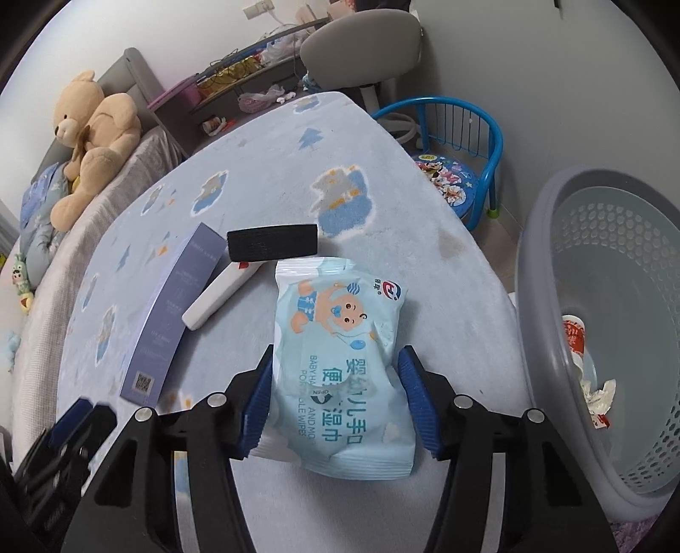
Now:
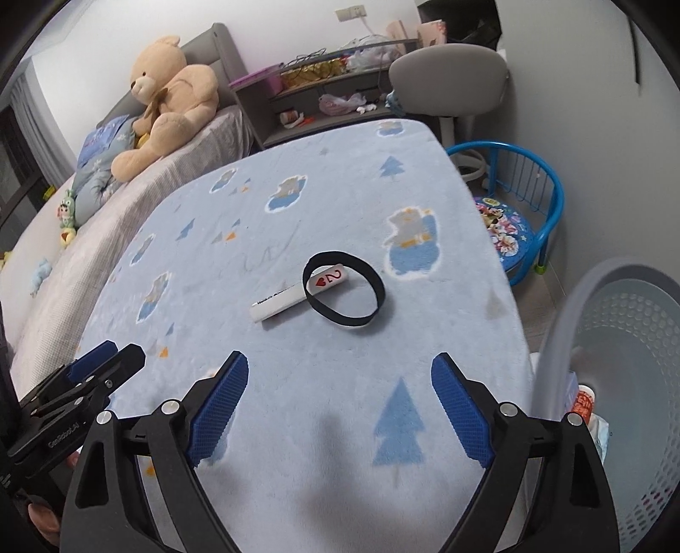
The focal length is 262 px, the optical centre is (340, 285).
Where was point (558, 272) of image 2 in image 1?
[513, 211]
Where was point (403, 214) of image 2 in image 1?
[327, 177]
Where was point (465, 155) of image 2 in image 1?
[393, 120]
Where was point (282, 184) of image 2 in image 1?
[205, 185]
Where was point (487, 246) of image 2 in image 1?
[425, 185]
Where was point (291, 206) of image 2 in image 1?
[214, 203]
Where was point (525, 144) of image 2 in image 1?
[451, 94]
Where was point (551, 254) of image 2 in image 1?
[501, 195]
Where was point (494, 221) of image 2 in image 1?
[435, 175]
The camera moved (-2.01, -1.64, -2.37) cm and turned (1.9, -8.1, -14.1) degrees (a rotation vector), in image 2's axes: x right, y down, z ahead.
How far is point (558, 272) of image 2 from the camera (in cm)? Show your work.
Match in image 1: (513, 211)
Lens distortion: too large to triangulate
Depth ≈ 52.4 cm
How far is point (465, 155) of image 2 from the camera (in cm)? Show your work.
Match in image 1: (393, 120)
Lens distortion: too large to triangulate
Depth ≈ 85.7 cm
